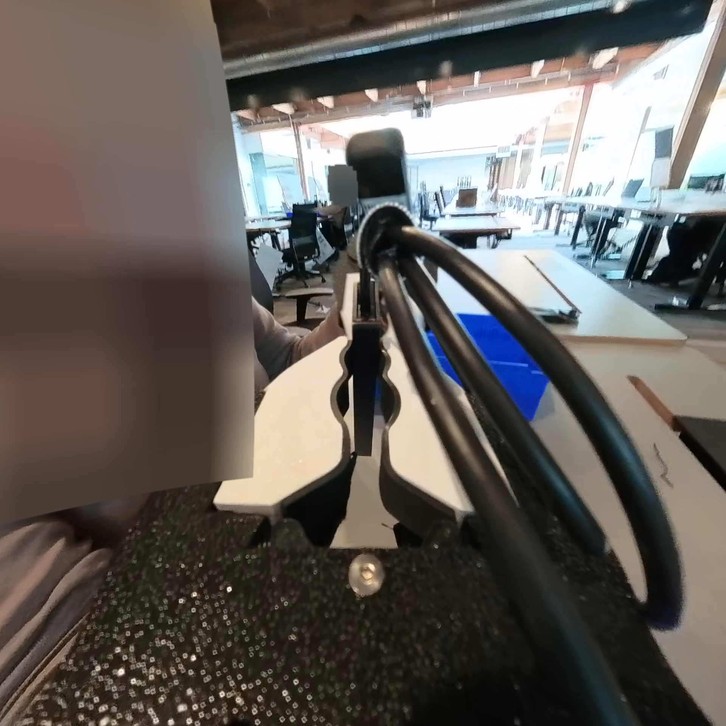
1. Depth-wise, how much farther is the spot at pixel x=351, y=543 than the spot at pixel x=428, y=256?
0.25 m
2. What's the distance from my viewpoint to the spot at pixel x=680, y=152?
3.69 m
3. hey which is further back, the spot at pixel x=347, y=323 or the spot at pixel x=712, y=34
the spot at pixel x=712, y=34
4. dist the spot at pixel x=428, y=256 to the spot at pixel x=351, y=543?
0.34 m
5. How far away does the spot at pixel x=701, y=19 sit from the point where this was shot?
3.33 m
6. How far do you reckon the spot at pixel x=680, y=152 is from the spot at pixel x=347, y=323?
5.75 m
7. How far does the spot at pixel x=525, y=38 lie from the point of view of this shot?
3.76 m
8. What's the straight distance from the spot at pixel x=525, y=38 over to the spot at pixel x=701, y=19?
1.77 m
